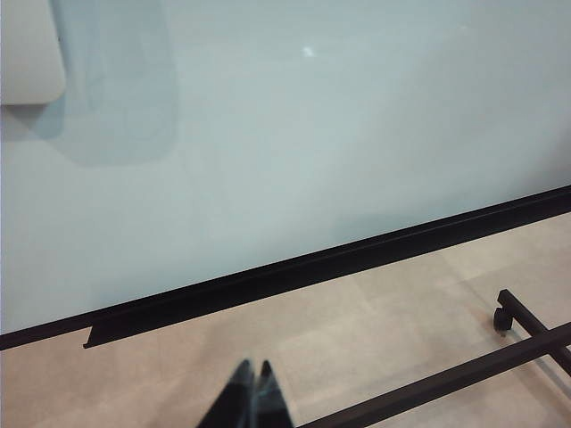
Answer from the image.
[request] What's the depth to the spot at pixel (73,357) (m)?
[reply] 0.327m
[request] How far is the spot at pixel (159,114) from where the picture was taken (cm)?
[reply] 27.8cm
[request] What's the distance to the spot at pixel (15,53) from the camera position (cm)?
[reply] 21.0cm
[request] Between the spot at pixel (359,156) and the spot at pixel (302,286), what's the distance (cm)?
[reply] 13.1cm
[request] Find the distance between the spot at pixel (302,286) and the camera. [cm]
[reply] 38.2cm
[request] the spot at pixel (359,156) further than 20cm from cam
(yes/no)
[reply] Yes
